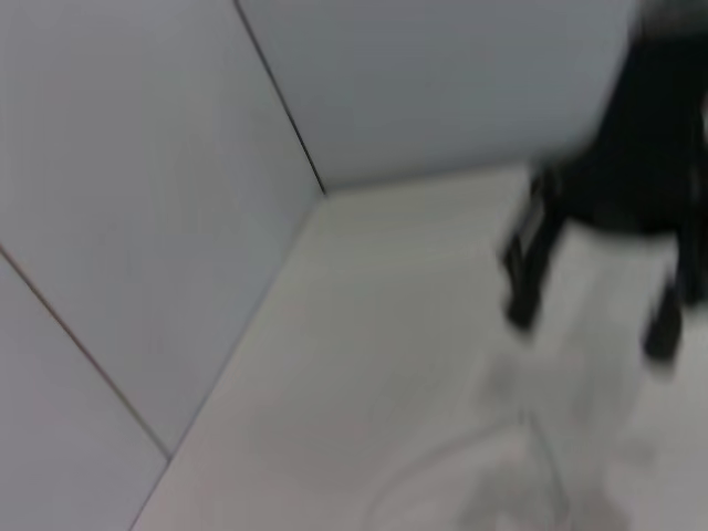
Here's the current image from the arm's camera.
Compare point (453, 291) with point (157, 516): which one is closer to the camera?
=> point (157, 516)
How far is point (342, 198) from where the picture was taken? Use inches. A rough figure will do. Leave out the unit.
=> 33
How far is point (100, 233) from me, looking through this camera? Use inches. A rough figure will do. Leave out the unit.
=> 21
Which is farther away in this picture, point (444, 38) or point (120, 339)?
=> point (444, 38)
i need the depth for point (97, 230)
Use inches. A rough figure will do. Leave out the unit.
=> 20
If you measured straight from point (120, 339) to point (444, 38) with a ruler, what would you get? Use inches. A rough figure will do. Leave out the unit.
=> 17
